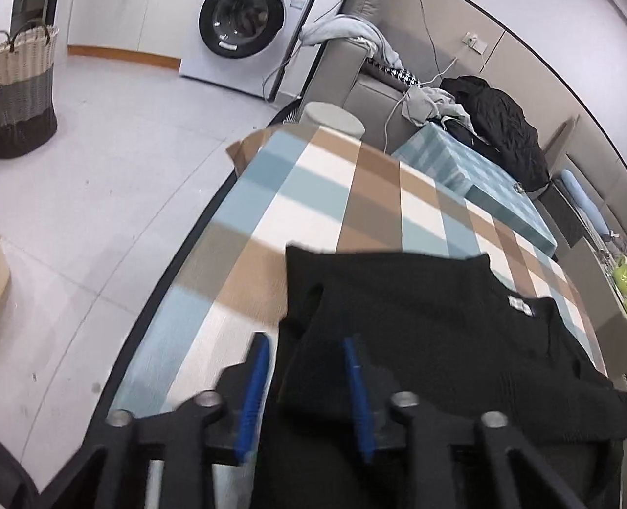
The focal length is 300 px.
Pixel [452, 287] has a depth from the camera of 26 cm.
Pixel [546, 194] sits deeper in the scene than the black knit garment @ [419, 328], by 196 cm.
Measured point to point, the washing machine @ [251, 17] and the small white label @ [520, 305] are 192 cm apart.
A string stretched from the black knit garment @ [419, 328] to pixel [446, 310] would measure 5 cm.
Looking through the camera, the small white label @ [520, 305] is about 31 cm away.
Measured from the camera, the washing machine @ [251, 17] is 135 cm away.
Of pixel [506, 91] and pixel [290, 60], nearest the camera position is pixel [290, 60].
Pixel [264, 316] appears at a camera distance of 20 cm.
